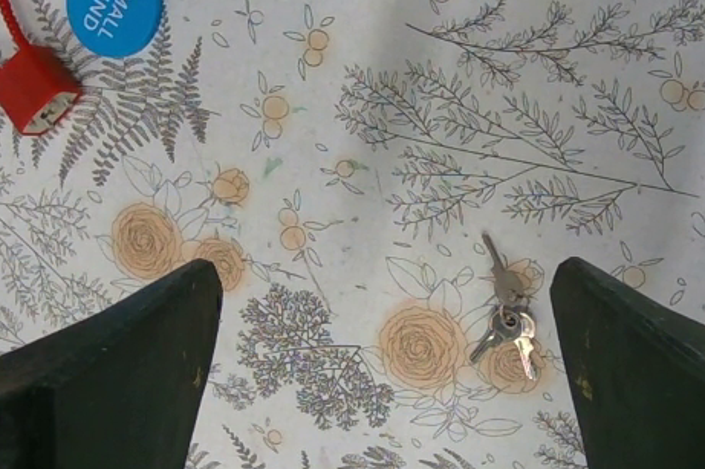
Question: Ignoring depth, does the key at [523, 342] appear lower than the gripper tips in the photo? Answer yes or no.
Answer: Yes.

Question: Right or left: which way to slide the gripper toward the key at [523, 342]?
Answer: I'm going with right.

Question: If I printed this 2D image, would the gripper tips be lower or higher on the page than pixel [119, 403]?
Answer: The gripper tips are higher in the 2D image.

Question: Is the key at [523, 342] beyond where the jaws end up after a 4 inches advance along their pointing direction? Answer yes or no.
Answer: no

